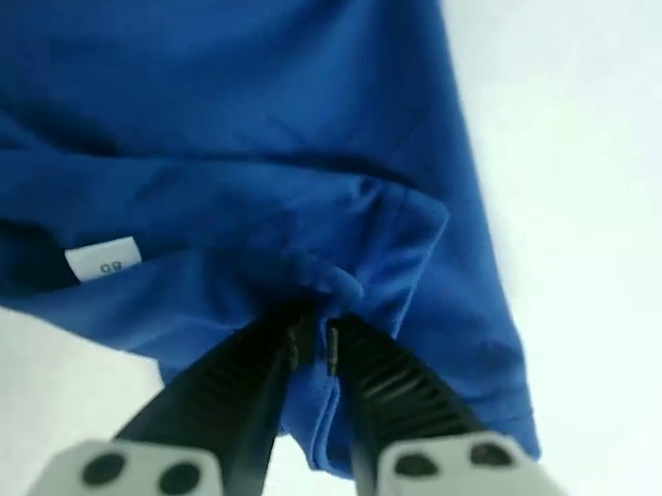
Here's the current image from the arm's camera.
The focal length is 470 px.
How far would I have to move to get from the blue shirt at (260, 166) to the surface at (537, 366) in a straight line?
130 mm
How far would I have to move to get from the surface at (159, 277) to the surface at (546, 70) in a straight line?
133 mm
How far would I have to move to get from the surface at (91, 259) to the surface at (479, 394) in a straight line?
130 mm
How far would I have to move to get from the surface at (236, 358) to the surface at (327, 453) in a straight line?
72 mm
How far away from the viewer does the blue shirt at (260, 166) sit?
132 mm
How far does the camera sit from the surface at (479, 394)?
159 mm
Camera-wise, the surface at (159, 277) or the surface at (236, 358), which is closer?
the surface at (236, 358)
